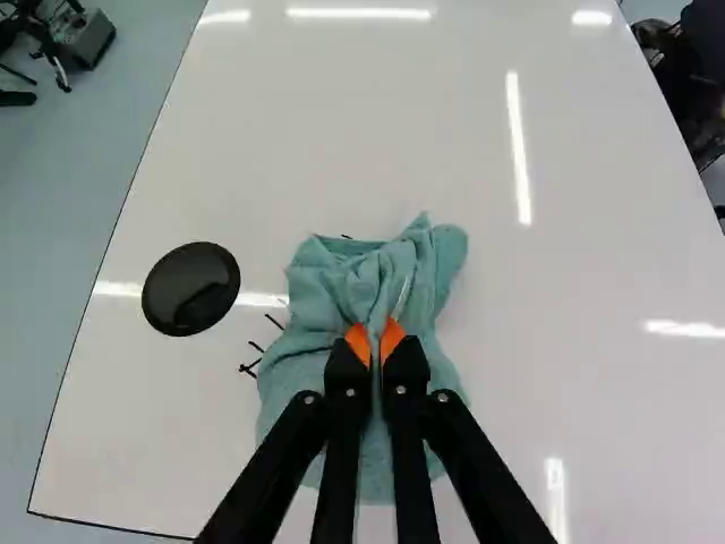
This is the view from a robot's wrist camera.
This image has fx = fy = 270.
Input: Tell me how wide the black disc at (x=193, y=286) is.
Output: 3.5in.
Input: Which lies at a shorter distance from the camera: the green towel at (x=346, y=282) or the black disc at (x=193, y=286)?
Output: The green towel.
